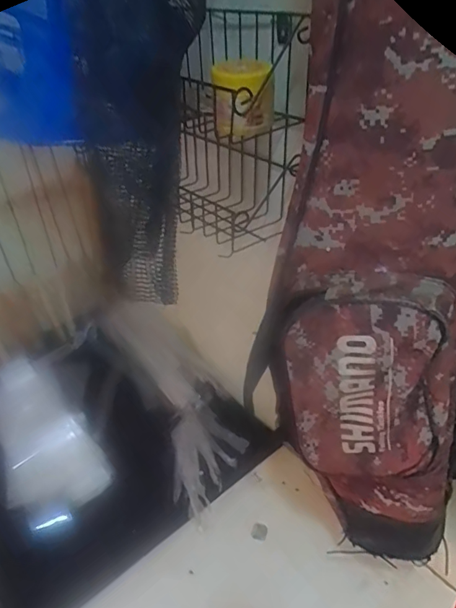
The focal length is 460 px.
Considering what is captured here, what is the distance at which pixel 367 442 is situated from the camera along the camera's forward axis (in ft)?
1.540

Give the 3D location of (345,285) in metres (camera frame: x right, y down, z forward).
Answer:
(0.104, -0.017, 0.411)

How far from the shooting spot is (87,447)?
0.855 m

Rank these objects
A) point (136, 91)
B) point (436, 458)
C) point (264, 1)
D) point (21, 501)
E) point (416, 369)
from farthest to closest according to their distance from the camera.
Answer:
point (21, 501) > point (264, 1) > point (136, 91) > point (436, 458) > point (416, 369)

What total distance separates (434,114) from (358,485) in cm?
41.8

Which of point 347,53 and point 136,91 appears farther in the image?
point 136,91

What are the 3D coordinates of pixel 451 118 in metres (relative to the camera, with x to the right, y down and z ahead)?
(0.160, -0.133, 0.332)

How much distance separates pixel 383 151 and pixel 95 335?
0.870 m

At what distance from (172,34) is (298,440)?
1.588 feet

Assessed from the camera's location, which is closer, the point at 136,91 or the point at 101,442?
the point at 136,91

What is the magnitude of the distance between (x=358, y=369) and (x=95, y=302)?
1.044 meters

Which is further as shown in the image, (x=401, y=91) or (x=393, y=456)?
(x=393, y=456)

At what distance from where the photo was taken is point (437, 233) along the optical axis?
370 mm

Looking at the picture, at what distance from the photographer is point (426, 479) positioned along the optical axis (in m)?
0.494

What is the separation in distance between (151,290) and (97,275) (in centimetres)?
89.5

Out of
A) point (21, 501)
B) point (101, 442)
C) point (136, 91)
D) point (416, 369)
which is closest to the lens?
point (416, 369)

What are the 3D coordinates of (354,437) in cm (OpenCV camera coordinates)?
(12.7, 13.5, 46.8)

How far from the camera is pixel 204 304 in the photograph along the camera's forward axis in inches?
35.88

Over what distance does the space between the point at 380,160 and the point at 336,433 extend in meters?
0.267

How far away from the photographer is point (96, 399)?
97.5cm

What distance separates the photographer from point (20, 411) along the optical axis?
85.6 cm

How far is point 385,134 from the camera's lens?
0.352 meters

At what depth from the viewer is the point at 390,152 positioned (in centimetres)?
35.4
